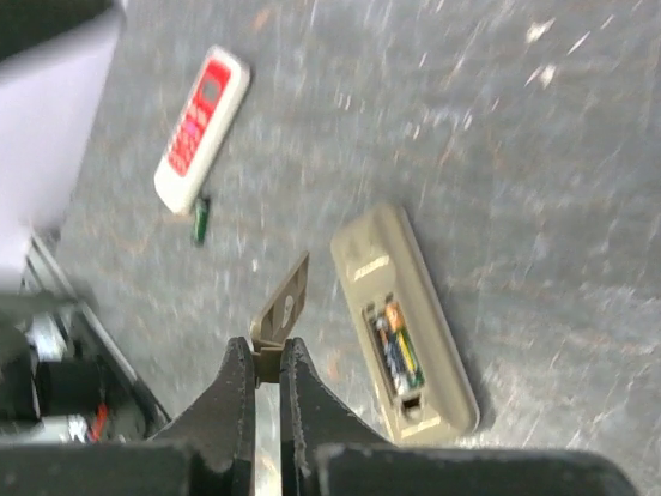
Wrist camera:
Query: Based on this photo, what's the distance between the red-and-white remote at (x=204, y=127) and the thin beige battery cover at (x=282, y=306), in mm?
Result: Roughly 306 millimeters in a straight line.
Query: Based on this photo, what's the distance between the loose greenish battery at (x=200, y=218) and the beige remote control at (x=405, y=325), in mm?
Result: Roughly 226 millimeters in a straight line.
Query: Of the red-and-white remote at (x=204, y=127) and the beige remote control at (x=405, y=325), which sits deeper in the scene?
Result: The red-and-white remote, by depth.
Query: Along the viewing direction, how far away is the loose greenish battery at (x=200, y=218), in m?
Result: It's roughly 0.437 meters from the lens.
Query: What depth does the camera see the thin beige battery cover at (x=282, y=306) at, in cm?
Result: Roughly 16.0 centimeters.
